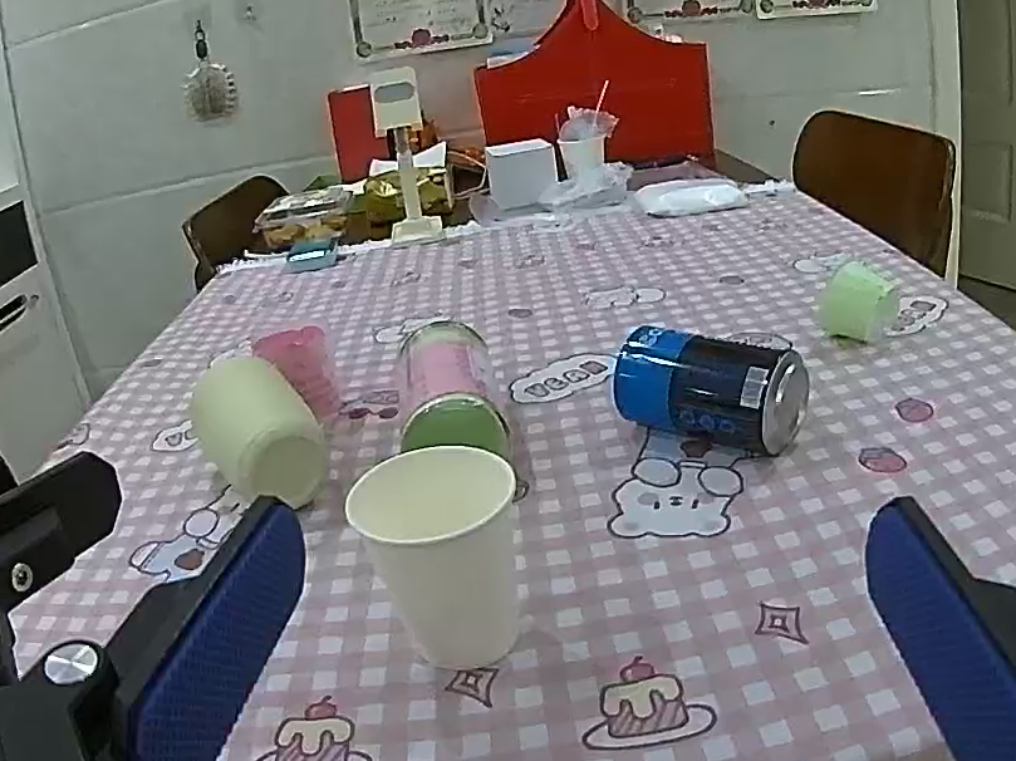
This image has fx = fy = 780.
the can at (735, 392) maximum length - 121 mm.
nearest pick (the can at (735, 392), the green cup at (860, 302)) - The can.
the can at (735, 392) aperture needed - 59 mm.
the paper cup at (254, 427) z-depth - 432 mm.
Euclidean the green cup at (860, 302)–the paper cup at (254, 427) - 437 mm.
